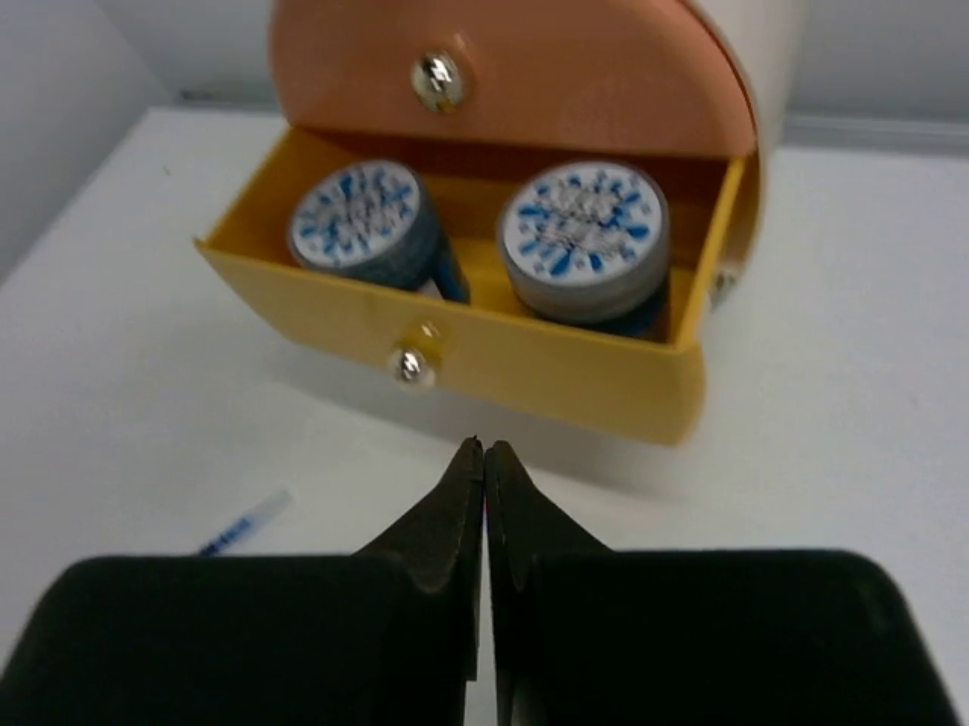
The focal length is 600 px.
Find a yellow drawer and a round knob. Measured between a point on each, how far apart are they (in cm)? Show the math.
Yellow drawer: pixel (638, 389), depth ≈ 20.9 cm
Round knob: pixel (439, 83), depth ≈ 21.5 cm
Difference in the image plane ≈ 13.1 cm
Depth difference = 21.5 - 20.9 = 0.6 cm
Total distance = √(difference in the image plane² + depth difference²) = √(13.1² + 0.6²) = 13.1 cm
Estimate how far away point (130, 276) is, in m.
0.557
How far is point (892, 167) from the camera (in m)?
0.403
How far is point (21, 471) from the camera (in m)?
0.468
